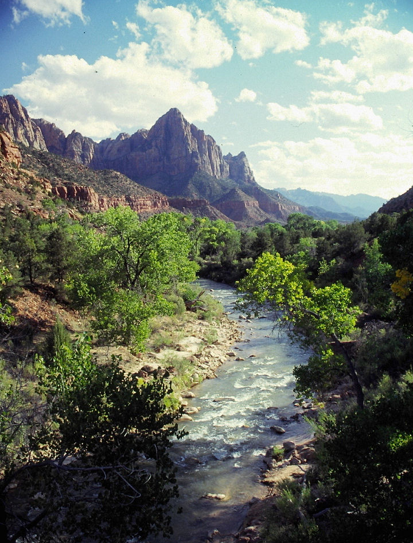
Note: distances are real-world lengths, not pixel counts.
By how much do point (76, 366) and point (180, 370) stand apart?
1003 centimetres

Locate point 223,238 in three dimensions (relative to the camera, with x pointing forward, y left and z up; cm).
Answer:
(7108, -375, 701)

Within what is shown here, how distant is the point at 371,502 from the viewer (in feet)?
16.9

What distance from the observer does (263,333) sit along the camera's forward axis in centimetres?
2473

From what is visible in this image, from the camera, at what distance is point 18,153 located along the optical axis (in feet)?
228

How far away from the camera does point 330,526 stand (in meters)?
6.10

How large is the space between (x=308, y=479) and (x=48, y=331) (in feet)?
46.4

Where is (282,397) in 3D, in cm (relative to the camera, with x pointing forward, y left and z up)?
(1487, -342, -565)

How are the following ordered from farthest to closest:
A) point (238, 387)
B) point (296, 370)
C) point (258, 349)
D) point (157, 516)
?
point (258, 349), point (238, 387), point (296, 370), point (157, 516)

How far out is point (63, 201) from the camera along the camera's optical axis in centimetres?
6804

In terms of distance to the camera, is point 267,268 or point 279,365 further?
point 279,365

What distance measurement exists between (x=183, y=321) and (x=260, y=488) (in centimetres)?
1614

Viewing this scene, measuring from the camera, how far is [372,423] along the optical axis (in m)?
5.79

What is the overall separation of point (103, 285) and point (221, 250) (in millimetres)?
49559

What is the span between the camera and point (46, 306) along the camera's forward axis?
19.8m

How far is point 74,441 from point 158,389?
5.36 ft

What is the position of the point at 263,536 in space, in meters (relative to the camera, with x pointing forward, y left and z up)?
(7.04, -1.20, -5.65)

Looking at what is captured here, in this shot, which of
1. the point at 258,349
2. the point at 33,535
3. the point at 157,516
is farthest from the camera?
the point at 258,349

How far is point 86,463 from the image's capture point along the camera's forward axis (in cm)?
551

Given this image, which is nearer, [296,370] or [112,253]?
[296,370]

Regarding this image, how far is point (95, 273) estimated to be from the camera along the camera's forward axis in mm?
17869

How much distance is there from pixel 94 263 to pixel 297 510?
50.2 feet

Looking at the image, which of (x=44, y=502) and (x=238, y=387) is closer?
(x=44, y=502)
